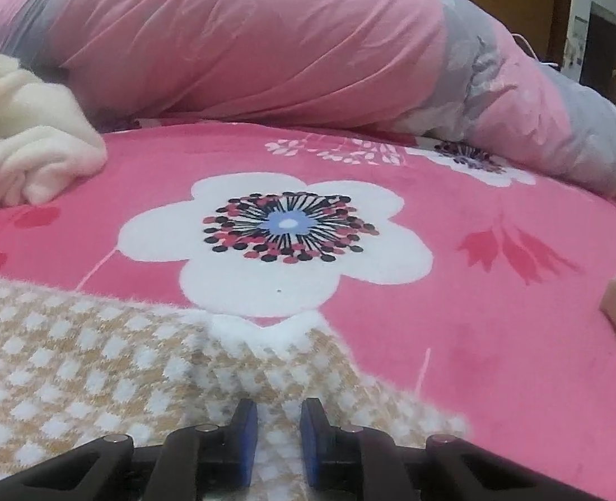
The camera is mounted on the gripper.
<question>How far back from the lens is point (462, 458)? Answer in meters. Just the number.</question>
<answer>0.076</answer>
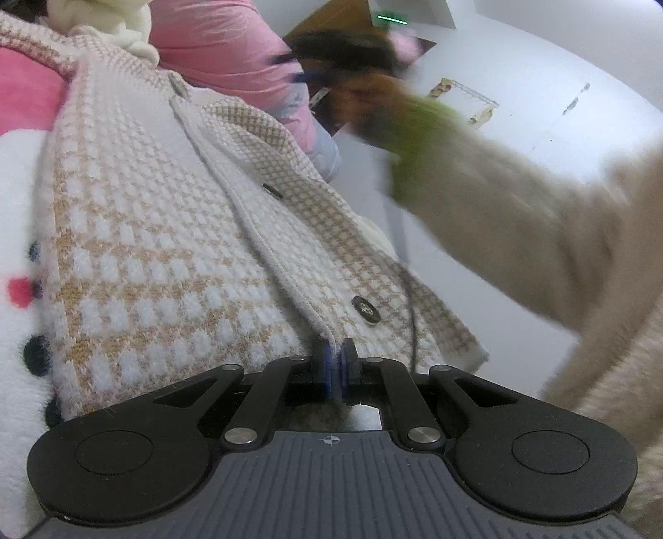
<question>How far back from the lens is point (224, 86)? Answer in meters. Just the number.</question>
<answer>0.654</answer>
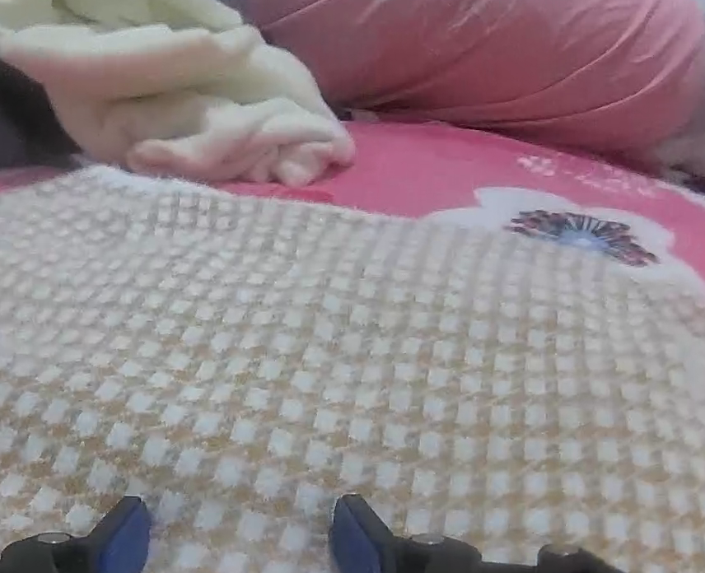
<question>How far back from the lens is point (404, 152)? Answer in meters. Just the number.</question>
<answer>0.646</answer>
